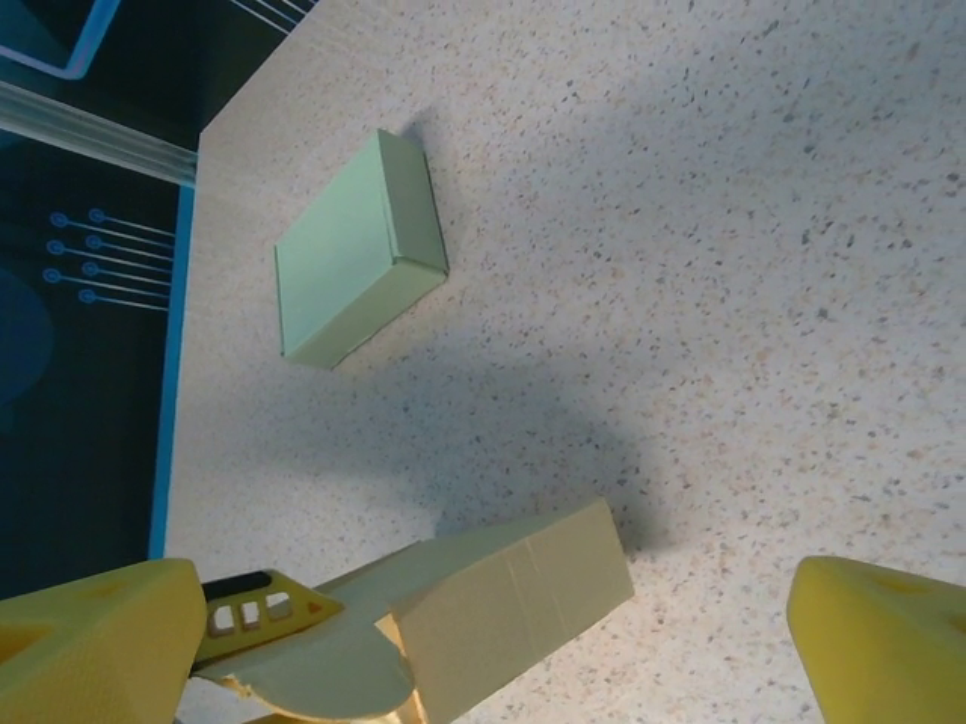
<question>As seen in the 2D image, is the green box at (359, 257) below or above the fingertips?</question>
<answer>above</answer>
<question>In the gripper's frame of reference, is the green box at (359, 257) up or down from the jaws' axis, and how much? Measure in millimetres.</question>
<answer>down 32 mm</answer>
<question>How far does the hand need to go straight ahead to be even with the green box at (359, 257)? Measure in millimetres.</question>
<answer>roughly 305 mm</answer>
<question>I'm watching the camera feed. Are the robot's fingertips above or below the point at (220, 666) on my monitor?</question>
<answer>above</answer>
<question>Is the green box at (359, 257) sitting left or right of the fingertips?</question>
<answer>left</answer>
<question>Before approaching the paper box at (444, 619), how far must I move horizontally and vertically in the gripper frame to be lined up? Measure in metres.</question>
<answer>left 0.015 m and down 0.081 m</answer>
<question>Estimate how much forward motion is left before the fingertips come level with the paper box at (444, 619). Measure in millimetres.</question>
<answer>roughly 63 mm</answer>
